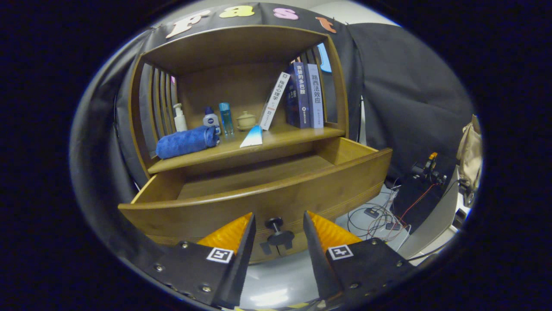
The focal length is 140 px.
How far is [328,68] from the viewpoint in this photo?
668 millimetres

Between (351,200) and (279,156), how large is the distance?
0.326 m

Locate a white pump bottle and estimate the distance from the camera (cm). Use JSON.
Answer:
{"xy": [180, 118], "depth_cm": 40.2}

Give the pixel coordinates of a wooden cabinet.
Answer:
(241, 52)

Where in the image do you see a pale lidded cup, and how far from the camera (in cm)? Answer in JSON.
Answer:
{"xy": [246, 120], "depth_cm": 48.8}

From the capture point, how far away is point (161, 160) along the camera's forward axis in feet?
0.914

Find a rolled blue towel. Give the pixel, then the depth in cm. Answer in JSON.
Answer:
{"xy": [187, 142], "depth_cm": 28.9}

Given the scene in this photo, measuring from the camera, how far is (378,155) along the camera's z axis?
0.215 meters

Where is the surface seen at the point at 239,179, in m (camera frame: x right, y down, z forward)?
(-0.114, 0.061, 0.392)

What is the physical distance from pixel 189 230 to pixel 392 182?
144.3cm

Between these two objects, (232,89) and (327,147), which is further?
(232,89)

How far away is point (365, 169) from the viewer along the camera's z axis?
0.213 m

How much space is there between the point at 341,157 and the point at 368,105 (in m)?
0.929

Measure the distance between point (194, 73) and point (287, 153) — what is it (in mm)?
584

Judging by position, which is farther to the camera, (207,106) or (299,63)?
(207,106)

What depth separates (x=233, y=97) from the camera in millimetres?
526

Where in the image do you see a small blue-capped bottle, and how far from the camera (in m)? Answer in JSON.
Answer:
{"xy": [211, 119], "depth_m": 0.472}

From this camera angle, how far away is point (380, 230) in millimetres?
688

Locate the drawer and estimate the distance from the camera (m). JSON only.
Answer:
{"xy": [259, 199], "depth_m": 0.162}

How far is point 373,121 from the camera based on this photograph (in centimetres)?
93.7

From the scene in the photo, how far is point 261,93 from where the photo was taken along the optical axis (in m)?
0.557

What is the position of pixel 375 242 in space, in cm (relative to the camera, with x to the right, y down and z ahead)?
(6.3, 6.1, 6.0)

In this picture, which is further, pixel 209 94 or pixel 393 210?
pixel 393 210
